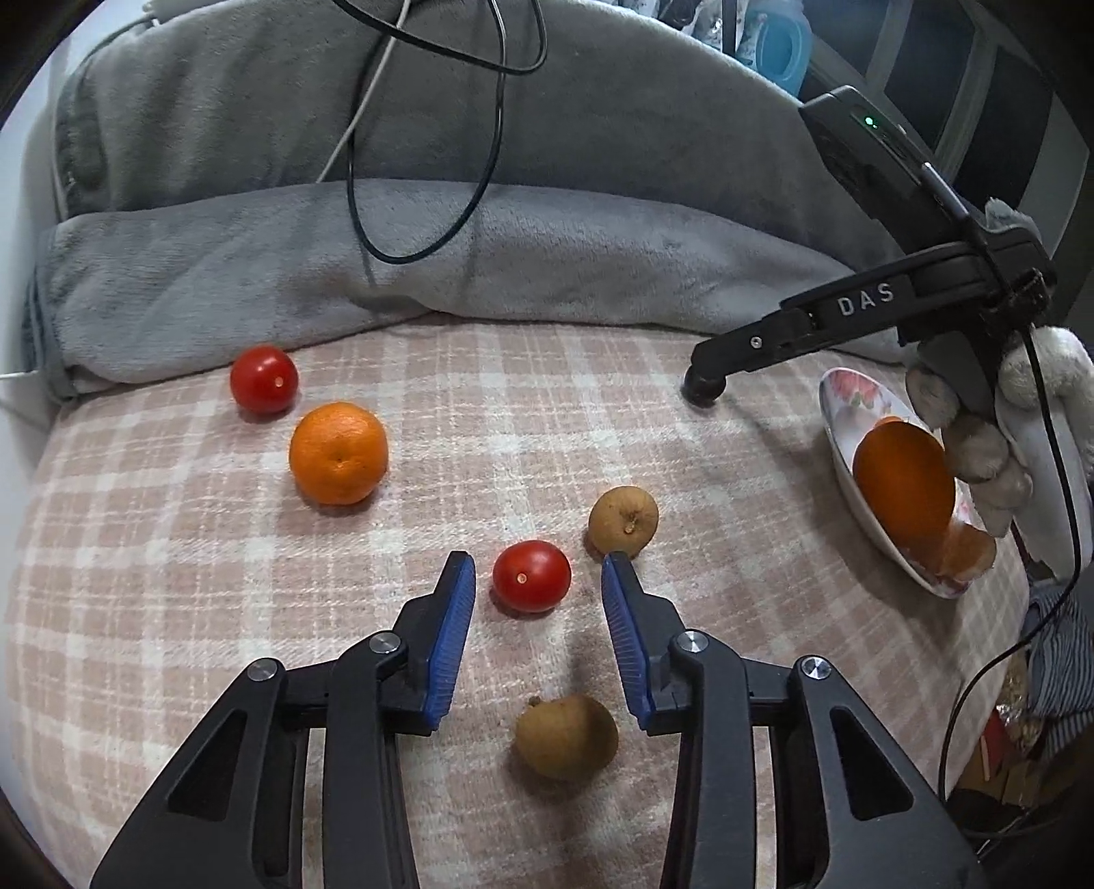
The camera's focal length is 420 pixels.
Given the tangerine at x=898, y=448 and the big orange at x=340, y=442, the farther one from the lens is the tangerine.
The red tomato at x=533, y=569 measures 25 mm across.
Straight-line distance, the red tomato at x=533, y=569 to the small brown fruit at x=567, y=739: 53 mm.
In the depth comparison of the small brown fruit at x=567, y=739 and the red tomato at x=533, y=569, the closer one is the small brown fruit.
